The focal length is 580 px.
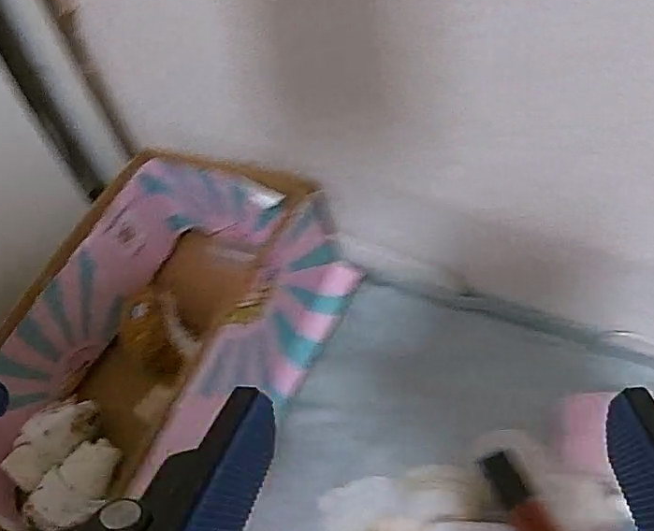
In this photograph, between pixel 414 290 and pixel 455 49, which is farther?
pixel 414 290

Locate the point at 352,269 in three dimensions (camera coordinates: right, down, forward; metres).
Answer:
(0.019, 0.003, 0.432)

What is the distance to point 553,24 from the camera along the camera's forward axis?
8.78 inches

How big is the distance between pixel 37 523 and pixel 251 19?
35.2 cm

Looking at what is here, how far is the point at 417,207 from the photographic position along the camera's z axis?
367 millimetres

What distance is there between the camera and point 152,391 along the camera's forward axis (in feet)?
1.364

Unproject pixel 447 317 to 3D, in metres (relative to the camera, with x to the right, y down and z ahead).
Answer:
(0.082, 0.036, 0.389)

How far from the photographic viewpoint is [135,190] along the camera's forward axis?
446mm

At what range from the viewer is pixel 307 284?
1.321 ft

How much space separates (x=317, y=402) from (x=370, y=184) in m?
0.148

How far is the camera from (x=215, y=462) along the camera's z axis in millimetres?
90

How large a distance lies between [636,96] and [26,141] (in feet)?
1.431

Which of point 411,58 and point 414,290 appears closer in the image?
point 411,58

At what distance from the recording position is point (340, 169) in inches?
14.65

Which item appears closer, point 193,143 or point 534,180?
point 534,180

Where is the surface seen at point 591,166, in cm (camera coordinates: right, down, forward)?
(13.4, -5.1, 26.9)

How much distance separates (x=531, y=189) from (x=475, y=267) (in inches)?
3.52

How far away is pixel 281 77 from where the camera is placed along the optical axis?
13.16 inches

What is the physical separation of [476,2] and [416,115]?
0.083m

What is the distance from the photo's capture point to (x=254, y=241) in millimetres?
461

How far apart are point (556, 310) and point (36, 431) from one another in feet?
1.252
